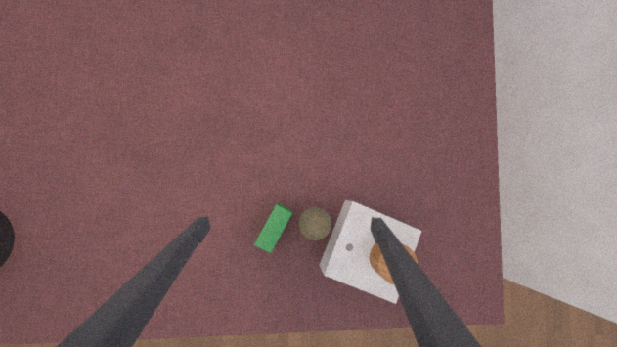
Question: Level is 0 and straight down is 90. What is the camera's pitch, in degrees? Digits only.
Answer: 83

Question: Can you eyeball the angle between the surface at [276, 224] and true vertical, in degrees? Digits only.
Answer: 90

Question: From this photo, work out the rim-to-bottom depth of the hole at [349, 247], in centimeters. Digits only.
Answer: 0.9

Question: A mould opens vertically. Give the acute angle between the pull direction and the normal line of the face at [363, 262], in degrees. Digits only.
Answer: 0

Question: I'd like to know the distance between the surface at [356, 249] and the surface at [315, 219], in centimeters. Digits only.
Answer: 6.6

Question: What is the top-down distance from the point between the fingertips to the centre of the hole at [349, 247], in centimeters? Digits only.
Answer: 9.2

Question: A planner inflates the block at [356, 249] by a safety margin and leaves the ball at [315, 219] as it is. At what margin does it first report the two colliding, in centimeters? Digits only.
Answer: 1.0

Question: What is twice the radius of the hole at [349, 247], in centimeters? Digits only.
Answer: 1.0

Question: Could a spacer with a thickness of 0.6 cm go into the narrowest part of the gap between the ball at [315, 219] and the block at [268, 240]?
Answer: Yes.

